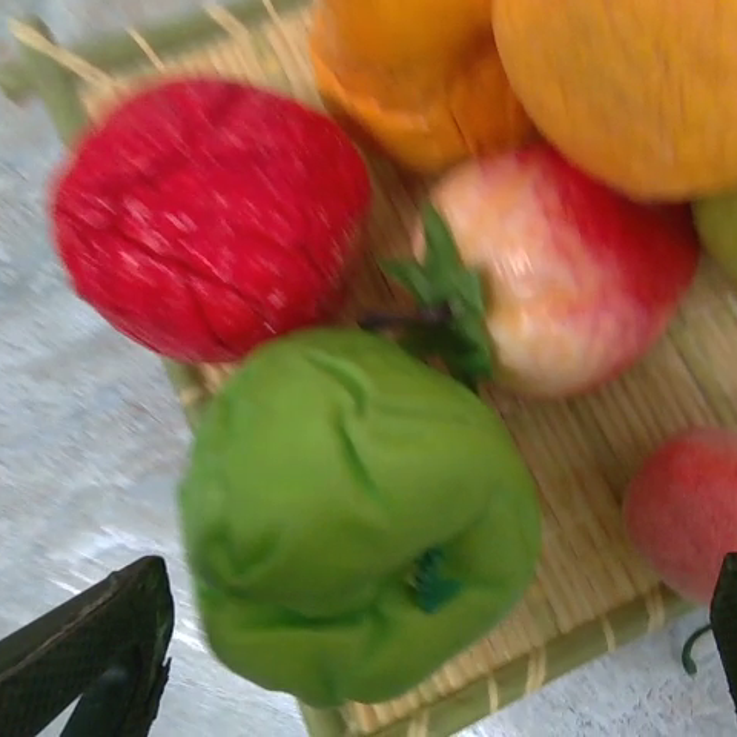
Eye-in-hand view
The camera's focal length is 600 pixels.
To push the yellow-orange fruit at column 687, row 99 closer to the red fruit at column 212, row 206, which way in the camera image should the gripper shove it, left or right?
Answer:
left
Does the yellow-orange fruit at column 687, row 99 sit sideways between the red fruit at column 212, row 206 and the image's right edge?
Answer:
yes
